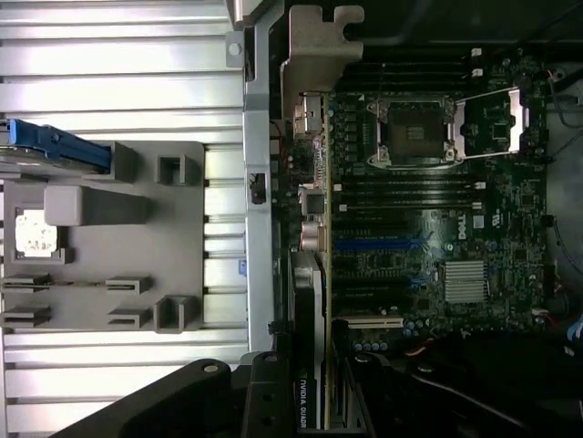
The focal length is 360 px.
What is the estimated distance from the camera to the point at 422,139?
1.237 feet

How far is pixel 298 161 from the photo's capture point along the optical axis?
0.375m

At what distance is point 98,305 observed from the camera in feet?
1.287

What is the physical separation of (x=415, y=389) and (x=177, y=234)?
339 millimetres

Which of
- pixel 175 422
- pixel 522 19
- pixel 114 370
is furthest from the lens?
pixel 114 370

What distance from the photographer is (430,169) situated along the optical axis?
0.379 meters

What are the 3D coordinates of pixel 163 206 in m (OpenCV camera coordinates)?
(-0.140, -0.019, 0.394)

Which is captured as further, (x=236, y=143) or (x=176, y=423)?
(x=236, y=143)

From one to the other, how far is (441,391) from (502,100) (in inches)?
15.16

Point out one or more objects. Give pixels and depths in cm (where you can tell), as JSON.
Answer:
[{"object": "white NVIDIA label", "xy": [301, 405]}, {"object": "finned heatsink", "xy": [465, 281], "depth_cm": 37.8}, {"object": "silvery mounting bracket", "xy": [314, 55], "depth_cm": 12.4}]

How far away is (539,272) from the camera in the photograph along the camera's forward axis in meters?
0.385

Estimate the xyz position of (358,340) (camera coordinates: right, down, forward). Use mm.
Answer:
(72, 124, 380)

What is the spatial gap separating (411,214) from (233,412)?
1.052 feet

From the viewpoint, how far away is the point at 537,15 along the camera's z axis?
0.321 m

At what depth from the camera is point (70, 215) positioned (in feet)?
0.827

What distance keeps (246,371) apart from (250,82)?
7.67 inches

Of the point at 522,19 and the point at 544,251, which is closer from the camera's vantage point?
the point at 522,19

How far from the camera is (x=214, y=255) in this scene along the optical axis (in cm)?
39.9
